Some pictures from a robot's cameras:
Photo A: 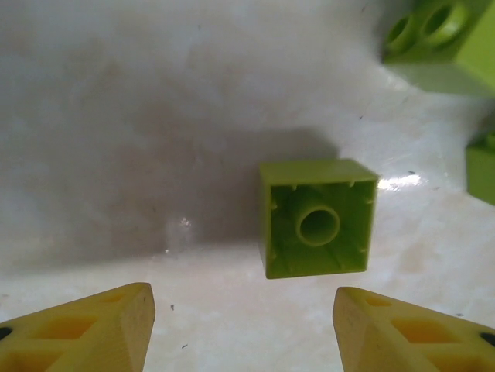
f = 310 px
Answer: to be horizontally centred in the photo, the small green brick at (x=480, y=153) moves left.
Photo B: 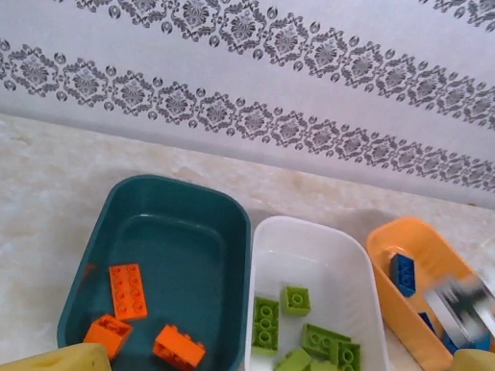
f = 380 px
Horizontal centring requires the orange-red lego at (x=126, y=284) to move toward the right.
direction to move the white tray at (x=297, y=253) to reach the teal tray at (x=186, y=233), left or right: left
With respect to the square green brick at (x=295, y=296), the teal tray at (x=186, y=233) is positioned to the left in the frame.
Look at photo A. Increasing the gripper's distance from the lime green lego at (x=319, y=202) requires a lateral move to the left.
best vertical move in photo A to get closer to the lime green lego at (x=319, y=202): up
